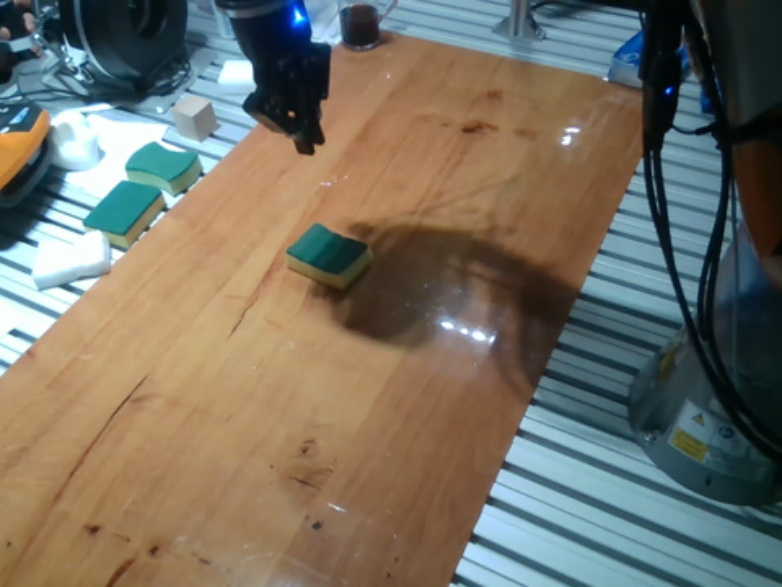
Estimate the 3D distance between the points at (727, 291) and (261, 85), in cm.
48.6
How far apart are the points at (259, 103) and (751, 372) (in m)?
0.522
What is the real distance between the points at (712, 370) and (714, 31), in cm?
31.7
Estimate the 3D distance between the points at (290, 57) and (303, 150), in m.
0.103
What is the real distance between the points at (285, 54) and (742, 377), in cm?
52.0
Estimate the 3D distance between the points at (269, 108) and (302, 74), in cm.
6.2
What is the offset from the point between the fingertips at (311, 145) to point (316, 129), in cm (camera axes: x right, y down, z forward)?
0.6, -1.7, -0.4
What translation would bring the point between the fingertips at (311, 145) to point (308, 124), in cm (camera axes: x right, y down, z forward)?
-0.3, -2.3, -0.3
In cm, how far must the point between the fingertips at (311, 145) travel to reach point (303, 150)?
2.5
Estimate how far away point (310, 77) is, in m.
0.789
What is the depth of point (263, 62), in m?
0.735
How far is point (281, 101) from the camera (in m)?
0.791
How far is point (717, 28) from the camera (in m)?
0.492
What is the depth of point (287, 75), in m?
0.757
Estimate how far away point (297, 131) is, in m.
0.806
